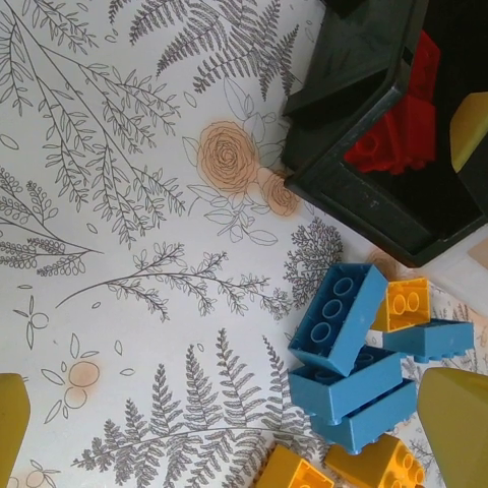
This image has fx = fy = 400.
If the orange-yellow brick @ (x=384, y=465) were nudged away from the picture's centre line, which way would it travel, left or right?

right

If a level laser beam moves upward across the image from its bottom, which of the orange-yellow brick @ (x=384, y=465) or the blue brick @ (x=327, y=341) does it cross first?

the orange-yellow brick

